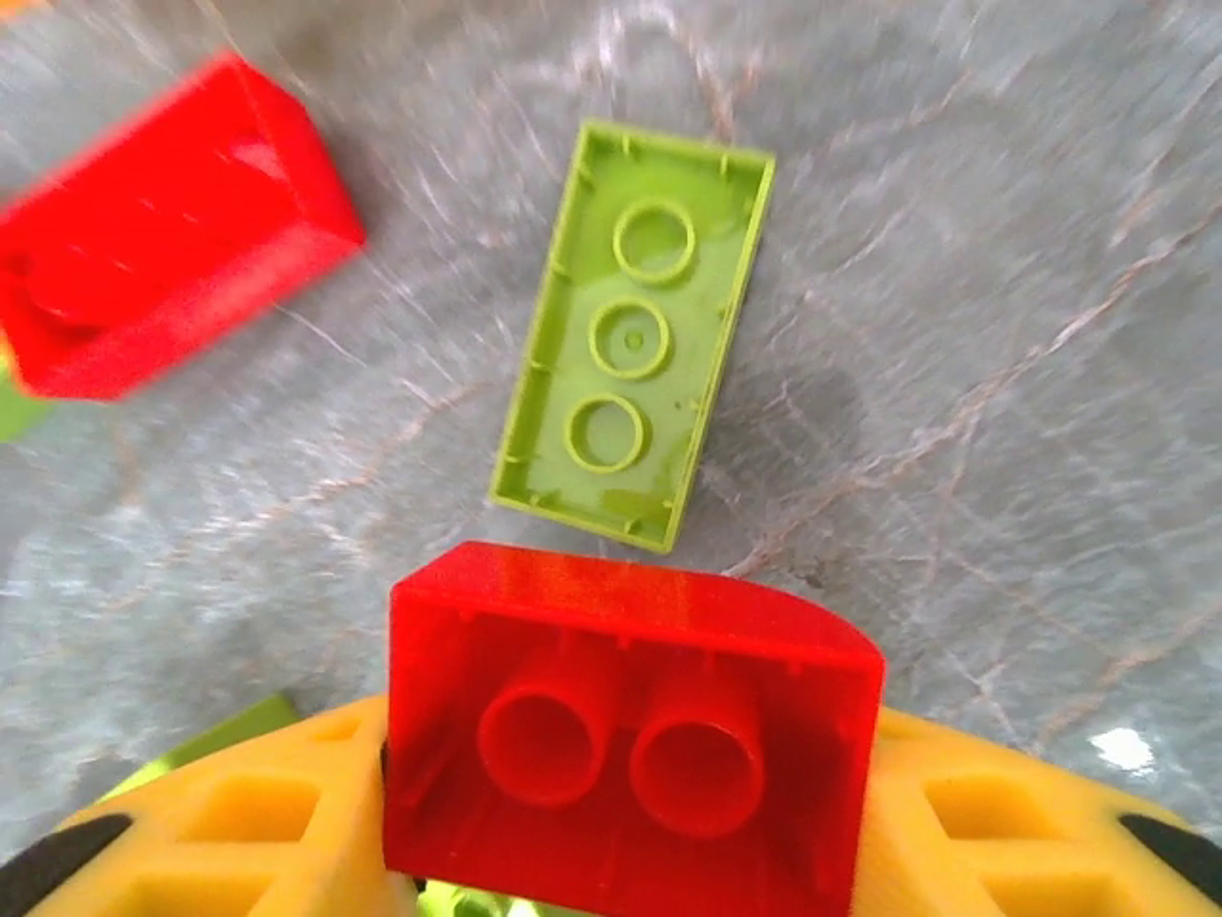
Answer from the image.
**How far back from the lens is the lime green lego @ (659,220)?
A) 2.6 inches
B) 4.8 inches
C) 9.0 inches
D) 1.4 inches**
B

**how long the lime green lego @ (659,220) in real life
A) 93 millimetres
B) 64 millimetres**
B

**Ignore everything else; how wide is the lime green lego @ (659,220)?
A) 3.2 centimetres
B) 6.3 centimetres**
A

